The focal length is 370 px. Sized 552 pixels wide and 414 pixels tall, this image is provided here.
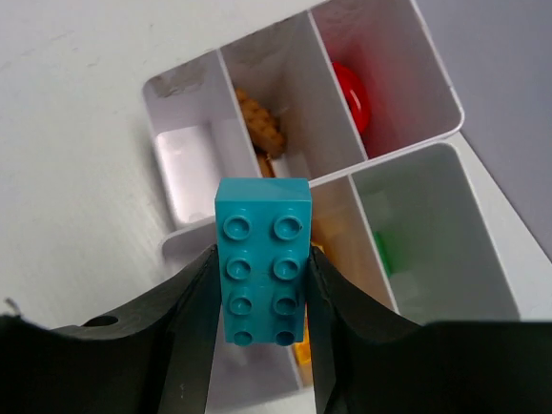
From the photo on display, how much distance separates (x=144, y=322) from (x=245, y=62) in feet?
0.640

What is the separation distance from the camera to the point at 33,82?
27.6 centimetres

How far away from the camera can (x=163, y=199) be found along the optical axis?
0.906 feet

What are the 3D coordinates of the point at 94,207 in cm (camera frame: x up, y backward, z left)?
(0.0, -26.4, 12.8)

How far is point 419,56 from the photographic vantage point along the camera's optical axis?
7.81 inches

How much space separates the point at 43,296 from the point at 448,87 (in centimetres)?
27.3

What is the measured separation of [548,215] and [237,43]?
0.298 metres

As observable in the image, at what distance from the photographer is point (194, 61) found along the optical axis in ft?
0.711

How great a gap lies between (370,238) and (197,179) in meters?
0.151

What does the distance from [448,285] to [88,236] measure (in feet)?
0.763

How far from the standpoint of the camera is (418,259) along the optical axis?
0.224m

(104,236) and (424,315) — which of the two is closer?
(424,315)

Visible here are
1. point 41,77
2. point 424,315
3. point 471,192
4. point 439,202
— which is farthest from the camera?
point 41,77

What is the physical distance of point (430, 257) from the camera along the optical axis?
21.1 centimetres

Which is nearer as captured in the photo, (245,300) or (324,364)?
(324,364)

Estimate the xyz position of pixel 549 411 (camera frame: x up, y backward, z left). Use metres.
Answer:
(-0.016, -0.029, -0.022)

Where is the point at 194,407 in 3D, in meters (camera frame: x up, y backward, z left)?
(-0.053, -0.097, 0.022)

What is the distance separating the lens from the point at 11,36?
0.922 feet

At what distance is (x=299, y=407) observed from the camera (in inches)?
10.28

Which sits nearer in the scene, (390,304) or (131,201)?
(390,304)

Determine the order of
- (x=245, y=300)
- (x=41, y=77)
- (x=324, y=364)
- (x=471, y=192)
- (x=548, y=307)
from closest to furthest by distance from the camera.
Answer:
(x=324, y=364) < (x=245, y=300) < (x=471, y=192) < (x=41, y=77) < (x=548, y=307)

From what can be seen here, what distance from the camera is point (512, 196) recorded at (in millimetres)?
340

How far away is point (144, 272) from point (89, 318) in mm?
45
